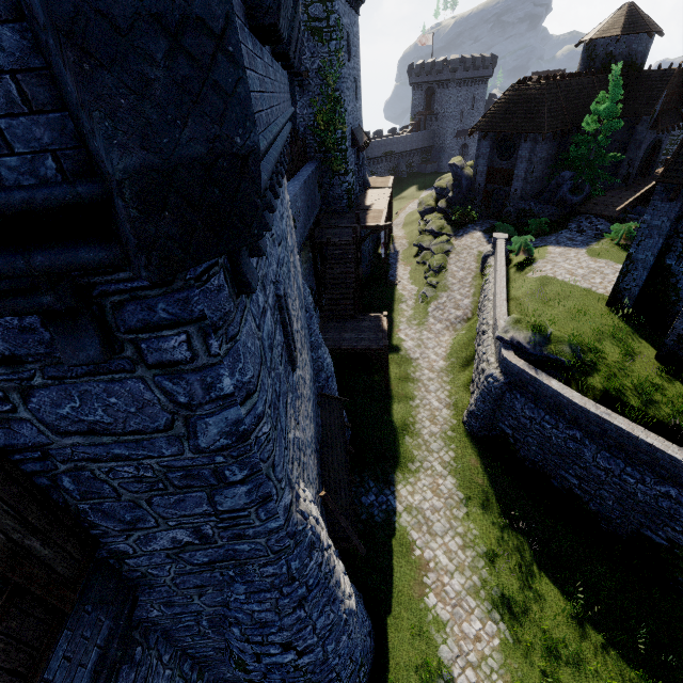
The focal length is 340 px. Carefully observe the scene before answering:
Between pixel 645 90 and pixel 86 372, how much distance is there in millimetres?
46053

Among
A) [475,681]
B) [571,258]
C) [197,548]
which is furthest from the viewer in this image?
[571,258]

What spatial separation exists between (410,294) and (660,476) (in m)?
19.7

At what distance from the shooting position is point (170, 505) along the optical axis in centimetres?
430

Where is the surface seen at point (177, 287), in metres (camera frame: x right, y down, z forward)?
(-1.29, -0.42, 2.69)

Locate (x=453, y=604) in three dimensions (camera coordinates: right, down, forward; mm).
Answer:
(3896, 9190, 11930)

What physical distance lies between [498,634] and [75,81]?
15.8 m

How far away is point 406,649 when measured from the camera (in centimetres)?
1108

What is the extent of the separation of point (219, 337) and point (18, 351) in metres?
1.59

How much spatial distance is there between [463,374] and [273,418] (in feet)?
56.8

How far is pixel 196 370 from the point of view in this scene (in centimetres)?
313

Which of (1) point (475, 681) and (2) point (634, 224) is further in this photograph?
(2) point (634, 224)

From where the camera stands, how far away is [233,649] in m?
7.20

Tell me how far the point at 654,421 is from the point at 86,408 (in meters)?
15.3

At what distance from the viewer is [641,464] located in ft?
37.4

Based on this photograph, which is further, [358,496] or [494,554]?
[358,496]

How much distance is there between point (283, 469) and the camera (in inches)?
195

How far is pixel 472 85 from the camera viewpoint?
61.2 meters

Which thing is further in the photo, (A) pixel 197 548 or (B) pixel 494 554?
(B) pixel 494 554

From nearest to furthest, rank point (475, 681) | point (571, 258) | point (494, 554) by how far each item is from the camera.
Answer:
1. point (475, 681)
2. point (494, 554)
3. point (571, 258)

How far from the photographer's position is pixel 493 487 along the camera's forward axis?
14836 millimetres

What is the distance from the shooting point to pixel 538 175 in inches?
1162

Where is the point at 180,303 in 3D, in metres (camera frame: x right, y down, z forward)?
(-1.30, -0.31, 2.76)
